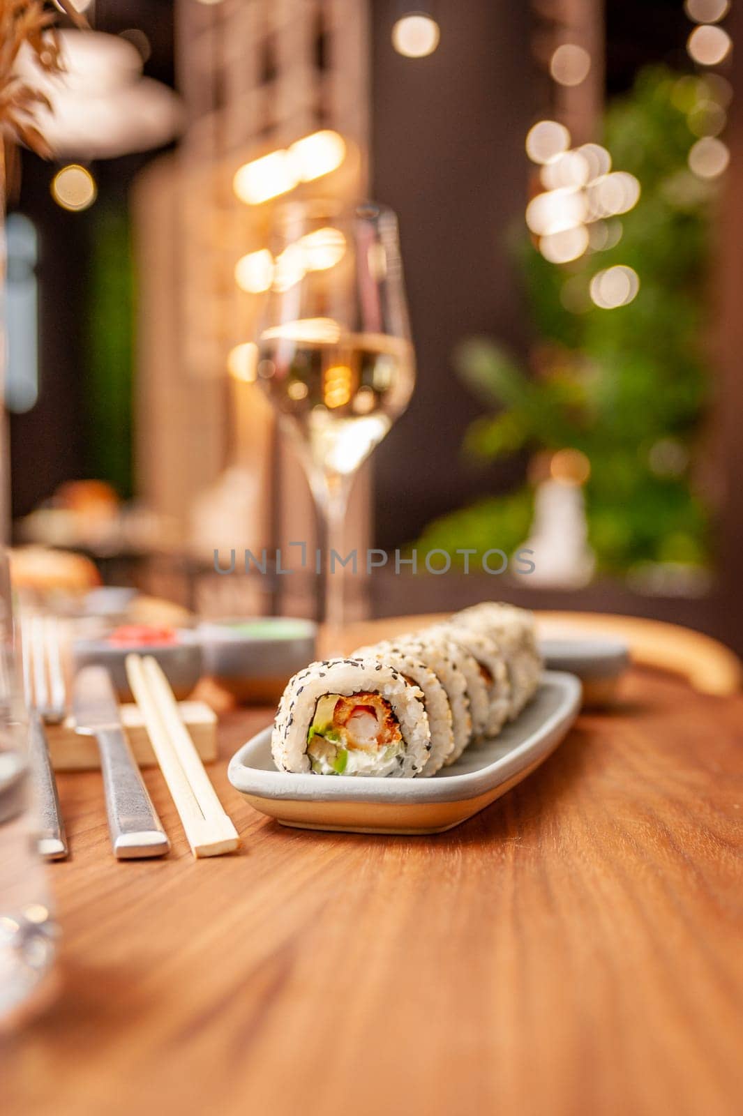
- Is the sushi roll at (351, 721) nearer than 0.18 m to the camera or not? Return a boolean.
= false
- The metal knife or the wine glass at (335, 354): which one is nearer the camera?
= metal knife
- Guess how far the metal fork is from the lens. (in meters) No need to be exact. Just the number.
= 0.54
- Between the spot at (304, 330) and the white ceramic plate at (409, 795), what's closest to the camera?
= white ceramic plate at (409, 795)
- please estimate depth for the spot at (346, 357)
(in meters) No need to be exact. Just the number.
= 0.61
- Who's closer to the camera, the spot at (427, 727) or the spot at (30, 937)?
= spot at (30, 937)
